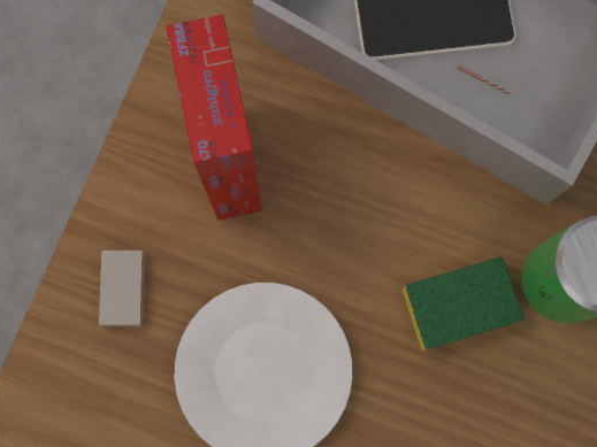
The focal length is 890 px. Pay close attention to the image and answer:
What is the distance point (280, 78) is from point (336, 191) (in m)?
0.12

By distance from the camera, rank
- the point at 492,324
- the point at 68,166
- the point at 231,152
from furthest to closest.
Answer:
the point at 68,166
the point at 492,324
the point at 231,152

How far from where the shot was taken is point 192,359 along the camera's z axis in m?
0.74

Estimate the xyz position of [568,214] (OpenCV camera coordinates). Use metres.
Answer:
(0.238, -0.008, 0.781)

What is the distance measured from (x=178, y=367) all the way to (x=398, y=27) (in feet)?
1.17

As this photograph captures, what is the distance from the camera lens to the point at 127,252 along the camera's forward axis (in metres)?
0.75

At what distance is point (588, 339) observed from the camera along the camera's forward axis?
0.76 metres

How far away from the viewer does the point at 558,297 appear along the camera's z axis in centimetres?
68.3

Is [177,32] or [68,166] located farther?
[68,166]

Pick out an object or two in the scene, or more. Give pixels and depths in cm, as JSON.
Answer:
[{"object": "block", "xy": [122, 288], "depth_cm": 74.8}, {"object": "plate", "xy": [262, 372], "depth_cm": 74.9}, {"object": "phone", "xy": [434, 17], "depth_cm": 80.2}, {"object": "box", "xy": [215, 115], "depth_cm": 58.8}]

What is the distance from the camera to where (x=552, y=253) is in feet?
2.22

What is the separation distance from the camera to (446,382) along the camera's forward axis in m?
0.75

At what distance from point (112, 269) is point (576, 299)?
1.230 feet

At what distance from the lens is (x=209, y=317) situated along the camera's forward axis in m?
0.75

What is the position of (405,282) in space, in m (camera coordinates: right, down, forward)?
(0.092, 0.051, 0.768)

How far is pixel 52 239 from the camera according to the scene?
150.6cm

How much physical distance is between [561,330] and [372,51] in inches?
11.65

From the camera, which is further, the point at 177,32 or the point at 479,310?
the point at 479,310
